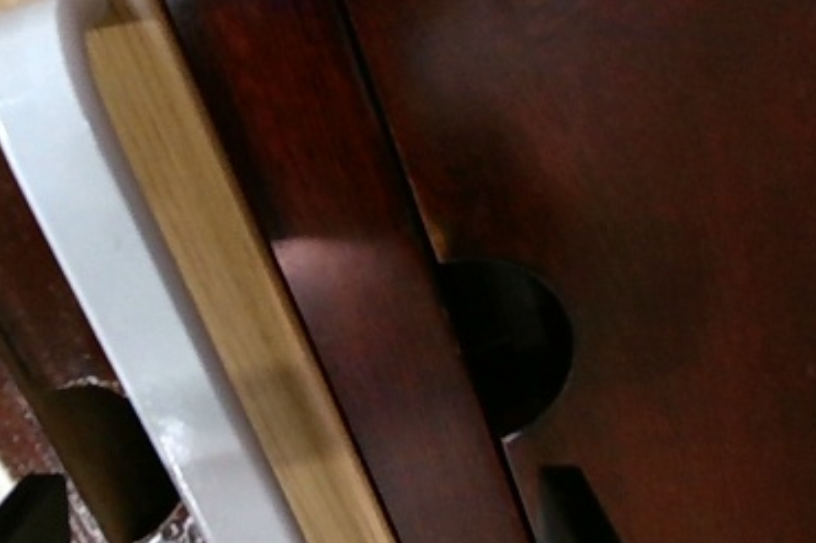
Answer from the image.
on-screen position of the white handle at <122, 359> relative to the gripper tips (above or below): Above.
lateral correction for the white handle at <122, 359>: Left.
